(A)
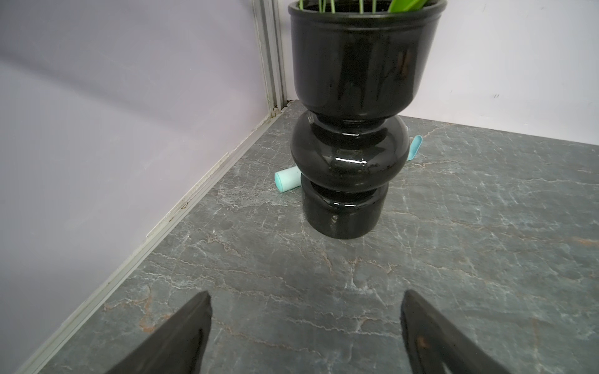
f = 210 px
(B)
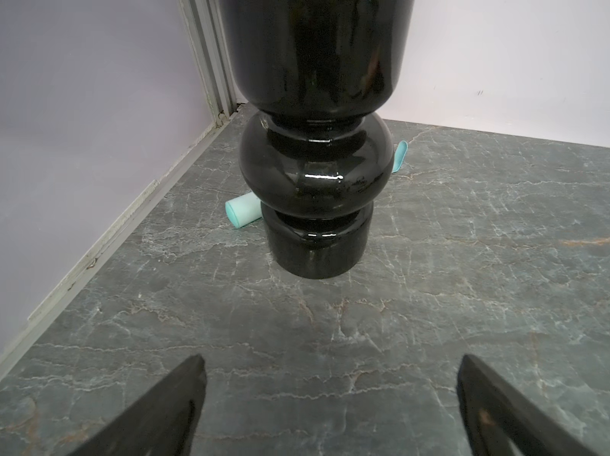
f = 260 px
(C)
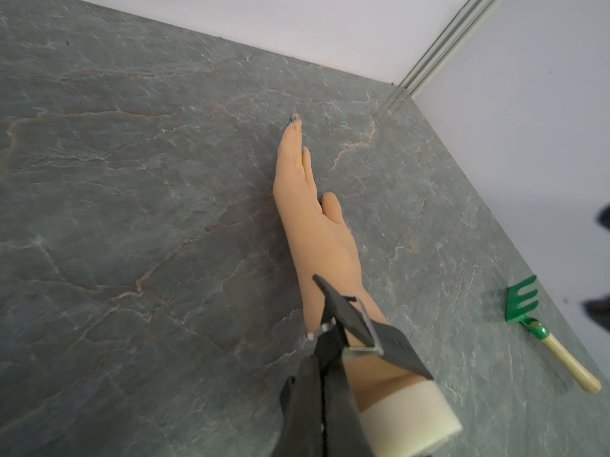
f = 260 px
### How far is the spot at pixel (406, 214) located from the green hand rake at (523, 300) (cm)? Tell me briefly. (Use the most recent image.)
Roughly 20.1 centimeters.

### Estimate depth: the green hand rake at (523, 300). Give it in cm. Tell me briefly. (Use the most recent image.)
Approximately 34.2 centimeters.

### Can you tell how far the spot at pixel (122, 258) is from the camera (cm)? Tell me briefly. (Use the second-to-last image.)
24.0 centimeters from the camera.

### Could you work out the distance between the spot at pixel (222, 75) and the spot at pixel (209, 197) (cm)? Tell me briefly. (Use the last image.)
About 15.2 centimeters, straight-line.

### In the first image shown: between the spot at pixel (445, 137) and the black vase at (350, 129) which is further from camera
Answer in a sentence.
The spot at pixel (445, 137) is the more distant one.

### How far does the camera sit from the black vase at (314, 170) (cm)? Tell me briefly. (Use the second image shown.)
Approximately 15.1 centimeters.

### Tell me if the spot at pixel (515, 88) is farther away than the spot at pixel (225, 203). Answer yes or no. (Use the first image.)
Yes.

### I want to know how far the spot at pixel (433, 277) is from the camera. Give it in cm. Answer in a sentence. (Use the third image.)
The depth is 30.0 centimeters.

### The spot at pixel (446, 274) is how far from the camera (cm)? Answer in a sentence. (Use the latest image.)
That's 31.6 centimeters.

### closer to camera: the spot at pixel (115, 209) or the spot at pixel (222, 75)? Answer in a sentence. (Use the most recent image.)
Pretty sure it's the spot at pixel (115, 209).

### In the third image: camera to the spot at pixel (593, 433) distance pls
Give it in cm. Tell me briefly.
Looks like 31.7 centimeters.

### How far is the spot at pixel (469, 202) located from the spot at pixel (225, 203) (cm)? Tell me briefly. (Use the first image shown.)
Close to 29.8 centimeters.

